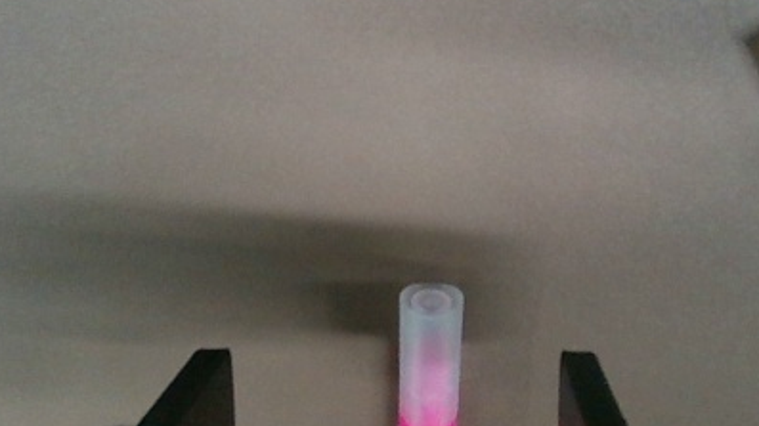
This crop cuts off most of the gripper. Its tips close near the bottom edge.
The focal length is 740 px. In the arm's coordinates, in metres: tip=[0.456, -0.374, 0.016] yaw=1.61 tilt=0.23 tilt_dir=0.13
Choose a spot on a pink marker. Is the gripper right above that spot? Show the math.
Pink marker: at (429, 339)
Going straight down, the gripper lands at: (398, 353)
Offset right in the image ≈ 0.008 m
Offset up in the image ≈ 0.006 m
Image right, in the arm's axes = (cos(yaw), sin(yaw)) = (cos(1.61), sin(1.61)) = (-0.039, 0.999)
Image up, in the arm's axes = (-sin(yaw), cos(yaw)) = (-0.999, -0.039)
Move = offset right × image right + offset up × image up = 0.008 × (-0.039, 0.999) + 0.006 × (-0.999, -0.039) = (-0.006, 0.008) m
New position = tip + move = (0.456, -0.374) + (-0.006, 0.008) = (0.450, -0.366) m
Length of the move = √((-0.006)² + 0.008²) = 0.010 m
Lined up (within 0.02 m)? 0.010 < 0.02, so yes
